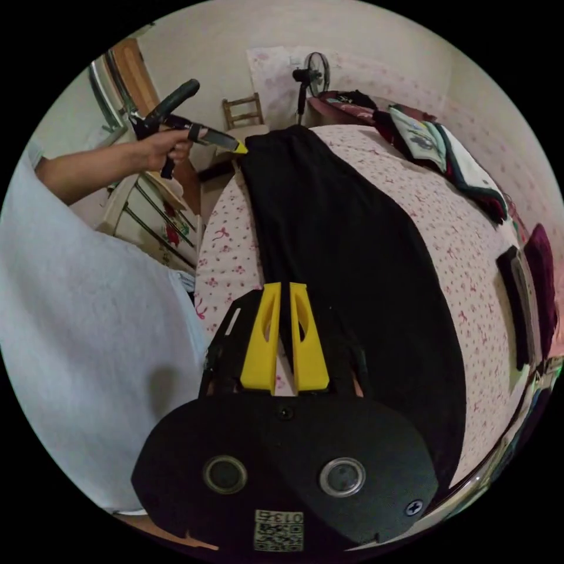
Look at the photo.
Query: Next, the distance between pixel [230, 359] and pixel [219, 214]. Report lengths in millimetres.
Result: 301 mm.
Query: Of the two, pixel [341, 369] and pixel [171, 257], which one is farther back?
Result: Pixel [171, 257].
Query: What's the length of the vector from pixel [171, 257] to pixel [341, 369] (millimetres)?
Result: 730 mm.
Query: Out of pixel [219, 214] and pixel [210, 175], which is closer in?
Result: Pixel [219, 214].
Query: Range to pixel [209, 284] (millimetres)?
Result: 242 mm.
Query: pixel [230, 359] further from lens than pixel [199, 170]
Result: Nope.
